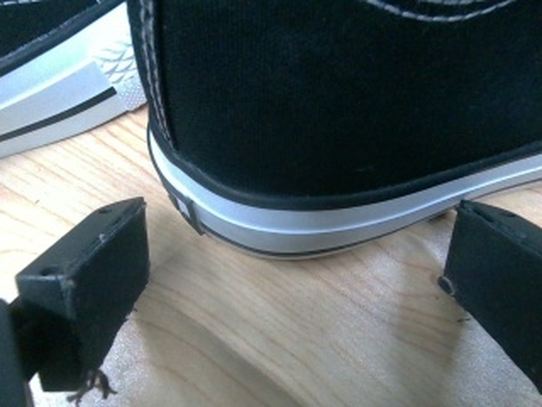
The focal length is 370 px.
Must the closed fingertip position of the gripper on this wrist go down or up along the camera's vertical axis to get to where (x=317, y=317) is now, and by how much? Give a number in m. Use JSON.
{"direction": "down", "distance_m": 0.024}

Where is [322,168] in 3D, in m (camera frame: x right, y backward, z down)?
(0.010, -0.072, -0.007)

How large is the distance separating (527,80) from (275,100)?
4.8cm

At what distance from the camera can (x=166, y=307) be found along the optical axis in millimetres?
97

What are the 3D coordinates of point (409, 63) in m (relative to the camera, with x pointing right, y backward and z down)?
(0.022, -0.059, -0.022)

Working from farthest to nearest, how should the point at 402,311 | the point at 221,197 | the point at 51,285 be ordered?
1. the point at 402,311
2. the point at 221,197
3. the point at 51,285

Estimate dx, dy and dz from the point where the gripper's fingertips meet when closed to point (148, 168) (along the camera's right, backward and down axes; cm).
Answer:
(-4.5, -0.4, -1.7)

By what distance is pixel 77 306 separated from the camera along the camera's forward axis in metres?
0.060

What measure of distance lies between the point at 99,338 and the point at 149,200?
0.052 meters

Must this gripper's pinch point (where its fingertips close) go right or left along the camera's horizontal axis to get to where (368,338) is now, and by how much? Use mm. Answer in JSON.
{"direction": "right", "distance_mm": 20}

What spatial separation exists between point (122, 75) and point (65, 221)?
0.047 m

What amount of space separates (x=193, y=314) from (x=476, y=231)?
7.0cm

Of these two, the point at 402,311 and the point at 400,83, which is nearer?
the point at 400,83

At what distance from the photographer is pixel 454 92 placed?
66mm

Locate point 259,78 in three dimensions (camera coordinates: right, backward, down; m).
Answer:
(-0.002, -0.057, -0.019)

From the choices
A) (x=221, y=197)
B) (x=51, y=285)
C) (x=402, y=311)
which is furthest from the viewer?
(x=402, y=311)

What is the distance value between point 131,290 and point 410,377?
2.77 inches

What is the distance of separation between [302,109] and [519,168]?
6.1cm

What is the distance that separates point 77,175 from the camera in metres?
0.115

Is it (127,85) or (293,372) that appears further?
(127,85)

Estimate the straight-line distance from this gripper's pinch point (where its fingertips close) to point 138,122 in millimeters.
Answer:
62

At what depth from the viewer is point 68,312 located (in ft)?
0.194

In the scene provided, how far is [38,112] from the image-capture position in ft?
0.343

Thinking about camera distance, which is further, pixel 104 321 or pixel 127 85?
pixel 127 85

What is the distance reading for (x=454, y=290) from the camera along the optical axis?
9.7cm

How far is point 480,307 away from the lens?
79mm

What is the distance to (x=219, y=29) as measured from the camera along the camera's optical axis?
0.052 metres
